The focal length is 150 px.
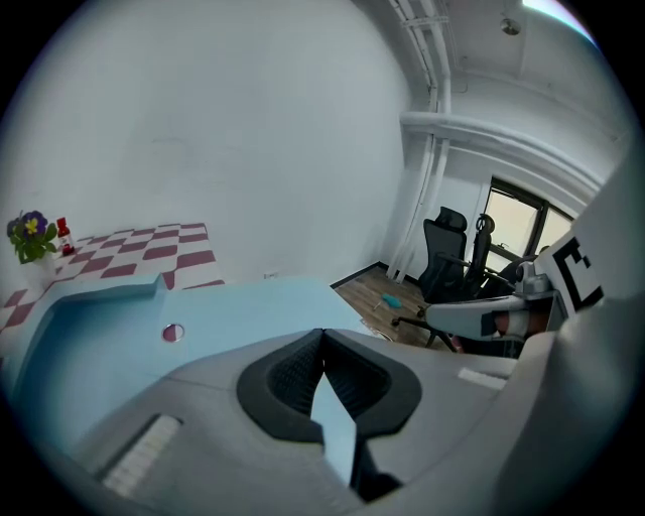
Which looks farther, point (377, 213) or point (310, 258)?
point (377, 213)

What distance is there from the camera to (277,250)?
2.769ft

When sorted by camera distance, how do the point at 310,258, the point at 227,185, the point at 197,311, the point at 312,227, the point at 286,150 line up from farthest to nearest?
the point at 310,258, the point at 312,227, the point at 286,150, the point at 227,185, the point at 197,311

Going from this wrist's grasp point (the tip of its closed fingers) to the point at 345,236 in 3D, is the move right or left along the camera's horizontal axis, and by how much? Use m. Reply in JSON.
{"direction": "right", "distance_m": 0.194}

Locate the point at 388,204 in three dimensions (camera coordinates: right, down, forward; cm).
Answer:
(78.8, -65.2, 165.0)

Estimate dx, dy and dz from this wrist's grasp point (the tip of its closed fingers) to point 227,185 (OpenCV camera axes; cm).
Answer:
(-38.7, -35.0, 41.3)

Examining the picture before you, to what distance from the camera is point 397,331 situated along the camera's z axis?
1142 mm

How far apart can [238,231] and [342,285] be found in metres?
1.222

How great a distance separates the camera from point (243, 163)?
0.526 m

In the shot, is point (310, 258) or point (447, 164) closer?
point (310, 258)

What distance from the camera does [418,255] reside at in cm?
171.7

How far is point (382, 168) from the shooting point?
1.268 meters

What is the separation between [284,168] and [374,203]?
3.368 feet

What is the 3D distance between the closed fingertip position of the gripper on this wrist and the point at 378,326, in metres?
1.269

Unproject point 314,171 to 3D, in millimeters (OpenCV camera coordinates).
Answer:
(-37, -497, 792)

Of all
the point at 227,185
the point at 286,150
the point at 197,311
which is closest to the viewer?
the point at 197,311

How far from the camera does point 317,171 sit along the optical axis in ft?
2.645

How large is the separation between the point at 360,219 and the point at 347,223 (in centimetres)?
19.5

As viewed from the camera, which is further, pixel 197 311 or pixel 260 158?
pixel 260 158

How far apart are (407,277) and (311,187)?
5.699 feet

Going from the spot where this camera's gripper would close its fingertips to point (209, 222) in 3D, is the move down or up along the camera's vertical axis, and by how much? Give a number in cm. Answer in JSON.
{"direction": "up", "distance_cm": 20.5}

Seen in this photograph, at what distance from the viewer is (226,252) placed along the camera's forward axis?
636 mm

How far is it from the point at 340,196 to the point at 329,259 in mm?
507

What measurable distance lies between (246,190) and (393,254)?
197.6 cm

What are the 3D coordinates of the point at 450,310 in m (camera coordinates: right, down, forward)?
(0.121, 0.048, 0.114)

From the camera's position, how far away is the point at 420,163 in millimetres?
1509

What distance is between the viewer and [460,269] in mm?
1025
